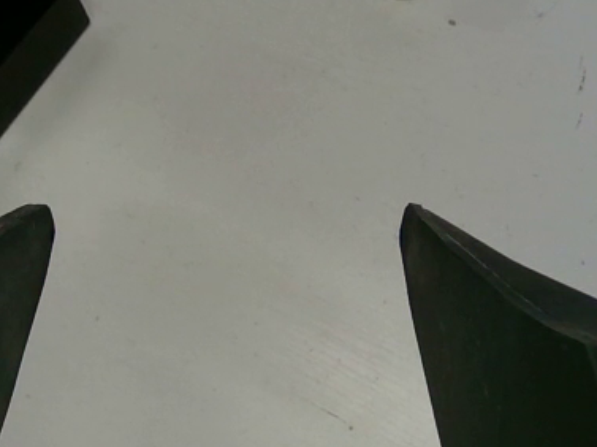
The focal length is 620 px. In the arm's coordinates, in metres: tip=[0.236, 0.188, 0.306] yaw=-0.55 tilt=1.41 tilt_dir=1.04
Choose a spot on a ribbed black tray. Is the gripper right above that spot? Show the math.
Ribbed black tray: pixel (15, 80)
Spot straight below the gripper: (283, 398)
Offset right in the picture ≈ -0.206 m
Offset up in the picture ≈ 0.231 m
Picture right, in the arm's axes = (cos(yaw), sin(yaw)) = (cos(-0.55), sin(-0.55)) = (0.853, -0.523)
Picture up, in the arm's axes = (-sin(yaw), cos(yaw)) = (0.523, 0.853)
Move = offset right × picture right + offset up × picture up = -0.206 × (0.853, -0.523) + 0.231 × (0.523, 0.853) = (-0.055, 0.305) m
Goal = tip + move = (0.236, 0.188) + (-0.055, 0.305) = (0.181, 0.493) m
Distance to move = √((-0.055)² + 0.305²) = 0.310 m
Lined up (within 0.02 m)? 0.310 ≥ 0.02, so no
